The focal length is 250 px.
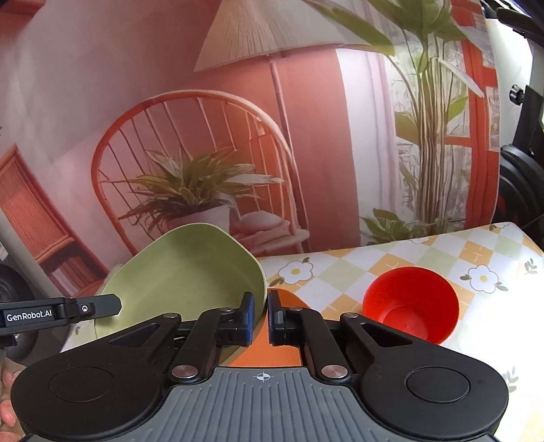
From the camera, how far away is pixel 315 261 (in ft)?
1.36

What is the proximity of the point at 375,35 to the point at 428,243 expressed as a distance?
1.206 feet

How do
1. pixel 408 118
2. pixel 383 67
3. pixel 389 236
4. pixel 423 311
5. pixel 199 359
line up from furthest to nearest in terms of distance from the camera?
pixel 389 236 > pixel 408 118 > pixel 383 67 > pixel 423 311 > pixel 199 359

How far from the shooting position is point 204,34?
0.950ft

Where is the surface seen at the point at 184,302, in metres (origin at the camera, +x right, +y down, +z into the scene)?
(-0.059, 0.050, 0.188)

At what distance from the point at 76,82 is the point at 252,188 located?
406mm

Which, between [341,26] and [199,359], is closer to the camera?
[199,359]

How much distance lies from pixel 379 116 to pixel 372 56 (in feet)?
0.37

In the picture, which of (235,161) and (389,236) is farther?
(389,236)

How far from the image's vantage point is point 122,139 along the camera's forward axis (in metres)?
0.39

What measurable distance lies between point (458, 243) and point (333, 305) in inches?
9.91

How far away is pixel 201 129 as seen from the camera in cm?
39.6

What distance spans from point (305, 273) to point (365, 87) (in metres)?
0.33

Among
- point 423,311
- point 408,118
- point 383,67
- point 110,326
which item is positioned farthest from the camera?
point 408,118

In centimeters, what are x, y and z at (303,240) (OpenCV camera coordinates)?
(9.5, 0.7, 55.2)

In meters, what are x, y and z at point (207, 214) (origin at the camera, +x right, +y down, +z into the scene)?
(-0.110, -0.048, 0.520)

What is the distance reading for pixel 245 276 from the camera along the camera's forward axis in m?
0.18

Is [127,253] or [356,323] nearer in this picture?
[356,323]

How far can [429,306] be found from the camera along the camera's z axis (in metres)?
0.26

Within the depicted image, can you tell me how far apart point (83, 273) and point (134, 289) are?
57.8 centimetres

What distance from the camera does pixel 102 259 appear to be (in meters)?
0.58

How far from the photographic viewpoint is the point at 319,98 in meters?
0.37

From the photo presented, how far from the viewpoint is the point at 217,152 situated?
42.9cm
